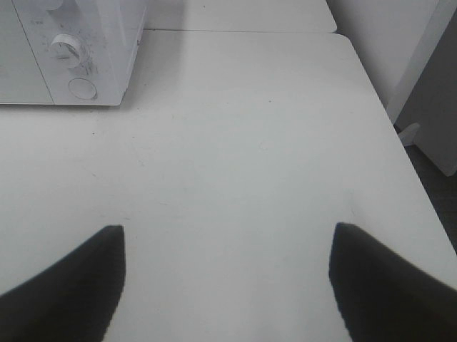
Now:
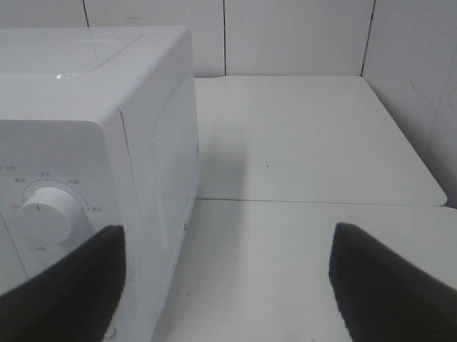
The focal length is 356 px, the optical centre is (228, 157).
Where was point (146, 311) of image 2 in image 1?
[116, 77]
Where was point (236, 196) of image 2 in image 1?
[178, 27]
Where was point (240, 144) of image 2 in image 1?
out of view
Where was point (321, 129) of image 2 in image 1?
out of view
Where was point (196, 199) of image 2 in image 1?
[145, 29]
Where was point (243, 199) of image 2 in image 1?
[183, 29]
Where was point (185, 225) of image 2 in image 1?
[137, 42]
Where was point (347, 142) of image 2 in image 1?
out of view
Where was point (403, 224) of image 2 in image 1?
[302, 44]
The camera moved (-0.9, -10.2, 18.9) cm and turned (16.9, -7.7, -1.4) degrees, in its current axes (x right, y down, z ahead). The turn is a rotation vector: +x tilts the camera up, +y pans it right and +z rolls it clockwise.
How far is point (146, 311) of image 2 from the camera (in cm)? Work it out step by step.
In image 1: (116, 77)
Lens distortion: small
With the camera's turn undone = (116, 77) rotated by (-16.9, 7.7, 1.4) degrees = (169, 182)
Shift in y = 182 − 311 = -129 px
Pixels from centre = 182 − 157 = 25 px
Depth = (focal length × move down − pixels from centre × move ahead) / shift = (356 × (-10.2) − 25 × 18.9) / (-129) = (-3631.2 − 472.5) / (-129) = -4103.7 / (-129) = 31.8 cm
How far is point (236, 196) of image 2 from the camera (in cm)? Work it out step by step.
In image 1: (178, 27)
Lens distortion: small
With the camera's turn undone = (178, 27) rotated by (-16.9, 7.7, 1.4) degrees = (230, 138)
Shift in y = 138 − 196 = -58 px
Pixels from centre = 138 − 157 = -19 px
Depth = (focal length × move down − pixels from centre × move ahead) / shift = (356 × (-10.2) − (-19) × 18.9) / (-58) = (-3631.2 − (-359.1)) / (-58) = -3272.1 / (-58) = 56.4 cm
